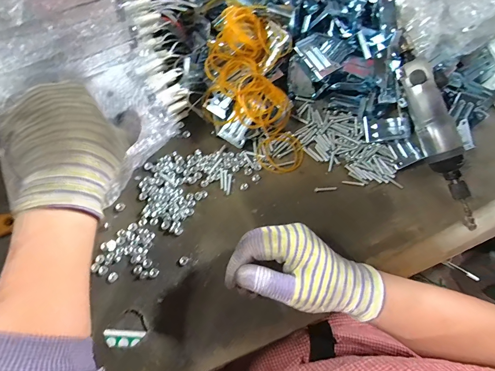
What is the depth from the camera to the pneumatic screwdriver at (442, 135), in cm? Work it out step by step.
Edge pixels: (411, 60), (473, 230)
Real size parallel to the image plane ~ 22.1 cm
Apparent size = sqrt((473 - 411)**2 + (230 - 60)**2) = 181 px
Focal length ~ 310 px
Depth = focal length * real size / apparent size = 310 * 22.1 / 181 = 37.9 cm
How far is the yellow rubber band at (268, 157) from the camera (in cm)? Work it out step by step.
Edge pixels: (256, 153), (303, 153)
Real size parallel to the image plane ~ 6.3 cm
Apparent size = 303 - 256 = 47 px
Depth = focal length * real size / apparent size = 310 * 6.3 / 47 = 41.6 cm
